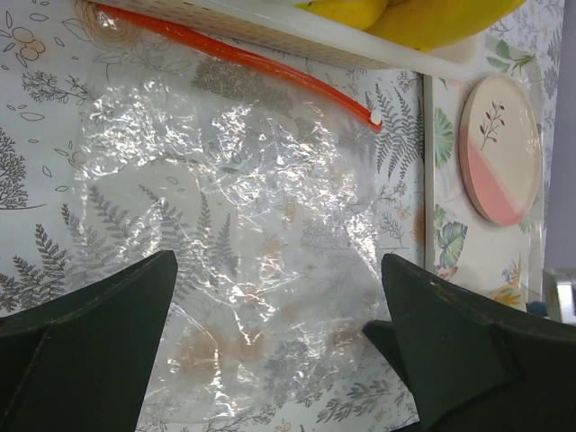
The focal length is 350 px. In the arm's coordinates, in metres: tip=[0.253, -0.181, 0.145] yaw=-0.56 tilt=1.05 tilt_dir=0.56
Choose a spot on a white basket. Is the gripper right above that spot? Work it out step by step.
White basket: pixel (289, 29)
Going straight down, the gripper lands at: (173, 247)
Offset right in the image ≈ 0.018 m
Offset up in the image ≈ 0.113 m
Image right, in the arm's axes = (cos(yaw), sin(yaw)) = (cos(-0.56), sin(-0.56)) = (0.847, -0.531)
Image up, in the arm's axes = (-sin(yaw), cos(yaw)) = (0.531, 0.847)
Move = offset right · image right + offset up · image up = 0.018 · (0.847, -0.531) + 0.113 · (0.531, 0.847) = (0.075, 0.086) m
New position = tip + move = (0.253, -0.181) + (0.075, 0.086) = (0.328, -0.095) m
Distance to move = √(0.075² + 0.086²) = 0.114 m
Lined up (within 0.02 m)? 0.114 ≥ 0.02, so no
